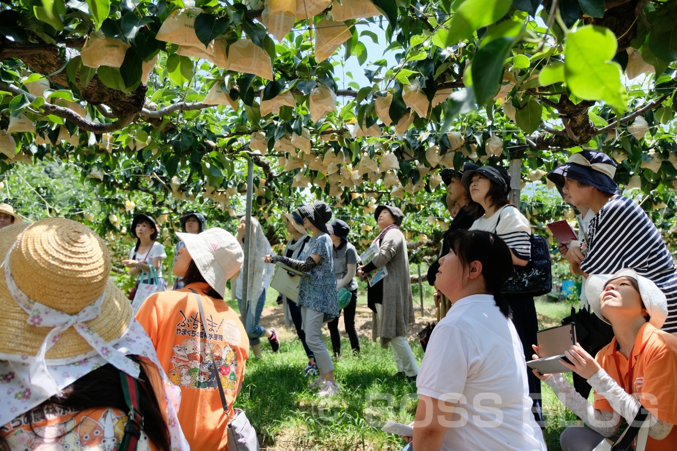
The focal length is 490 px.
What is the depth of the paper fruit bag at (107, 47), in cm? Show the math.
Opposite edges: (84, 45), (123, 61)
Physical span ≈ 13.6 cm
Span in pixels = √((123 - 84)² + (61 - 45)²) = 42 px
Distance = focal length · physical span / span in pixels = 490 · 13.6 / 42 = 158.7 cm
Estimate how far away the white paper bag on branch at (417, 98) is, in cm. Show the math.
Opposite edges: (407, 85), (424, 117)
Physical span ≈ 16.3 cm
Span in pixels = √((424 - 407)² + (117 - 85)²) = 36 px
Distance = focal length · physical span / span in pixels = 490 · 16.3 / 36 = 221.9 cm
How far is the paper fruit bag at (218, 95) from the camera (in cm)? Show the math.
Opposite edges: (204, 98), (238, 105)
Physical span ≈ 15.3 cm
Span in pixels = √((238 - 204)² + (105 - 98)²) = 35 px
Distance = focal length · physical span / span in pixels = 490 · 15.3 / 35 = 214.2 cm
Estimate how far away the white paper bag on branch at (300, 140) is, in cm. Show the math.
Opposite edges: (305, 128), (305, 153)
Physical span ≈ 15.6 cm
Span in pixels = 153 - 128 = 25 px
Distance = focal length · physical span / span in pixels = 490 · 15.6 / 25 = 305.8 cm
